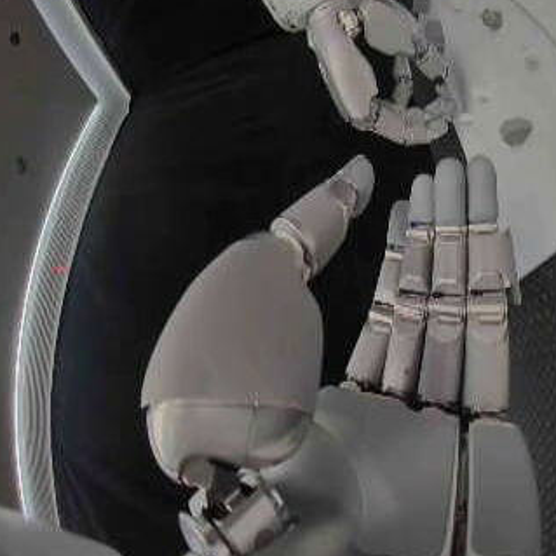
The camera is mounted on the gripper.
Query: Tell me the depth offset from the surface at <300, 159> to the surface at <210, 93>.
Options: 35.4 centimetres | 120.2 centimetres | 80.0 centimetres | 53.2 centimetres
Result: 35.4 centimetres
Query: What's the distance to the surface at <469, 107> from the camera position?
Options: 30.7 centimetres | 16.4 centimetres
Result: 16.4 centimetres
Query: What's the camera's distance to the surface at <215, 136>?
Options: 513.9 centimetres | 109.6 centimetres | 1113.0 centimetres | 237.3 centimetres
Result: 109.6 centimetres
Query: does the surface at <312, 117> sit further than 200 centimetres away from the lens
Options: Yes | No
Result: No
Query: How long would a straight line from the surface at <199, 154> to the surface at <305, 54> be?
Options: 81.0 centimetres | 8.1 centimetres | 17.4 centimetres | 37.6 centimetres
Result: 81.0 centimetres
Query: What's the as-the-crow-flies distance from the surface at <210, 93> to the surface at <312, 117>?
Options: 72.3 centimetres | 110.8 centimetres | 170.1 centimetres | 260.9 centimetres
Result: 72.3 centimetres
